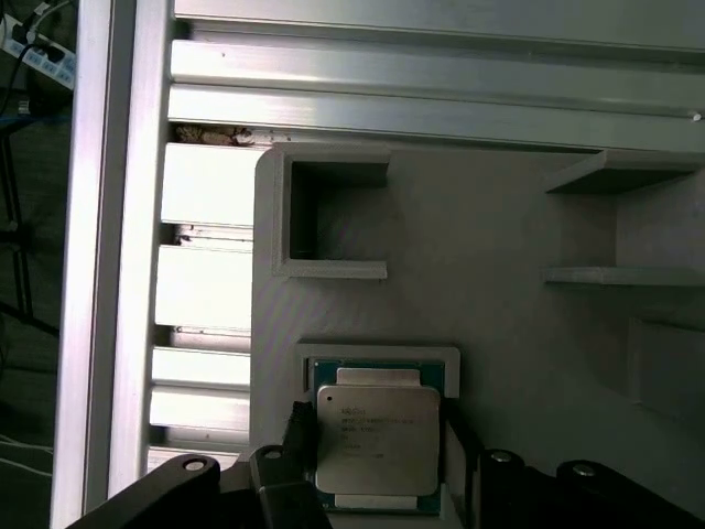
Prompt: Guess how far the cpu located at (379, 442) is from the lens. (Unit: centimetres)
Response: 15 cm.

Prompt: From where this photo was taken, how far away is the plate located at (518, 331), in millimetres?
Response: 161 mm.

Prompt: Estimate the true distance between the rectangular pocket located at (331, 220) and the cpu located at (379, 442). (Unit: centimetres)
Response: 8 cm.

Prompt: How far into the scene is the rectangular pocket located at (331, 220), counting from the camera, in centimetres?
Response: 16 cm.

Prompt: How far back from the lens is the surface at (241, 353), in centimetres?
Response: 17 cm.

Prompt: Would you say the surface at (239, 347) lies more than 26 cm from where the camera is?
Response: No.

